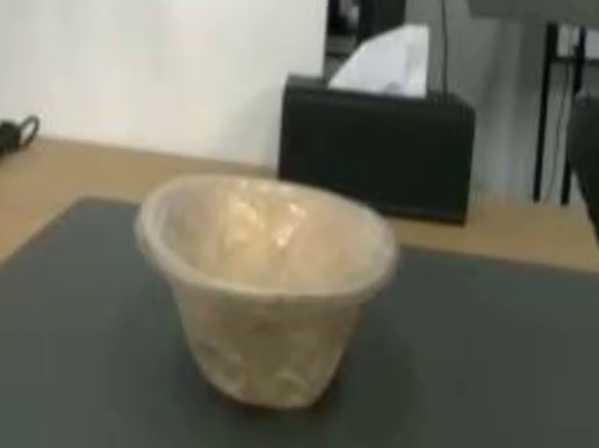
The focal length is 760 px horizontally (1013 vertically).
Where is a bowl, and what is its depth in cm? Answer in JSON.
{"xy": [256, 309], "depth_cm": 36.1}
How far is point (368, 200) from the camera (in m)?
0.787
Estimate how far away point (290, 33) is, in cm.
94.8
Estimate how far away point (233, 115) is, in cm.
96.8
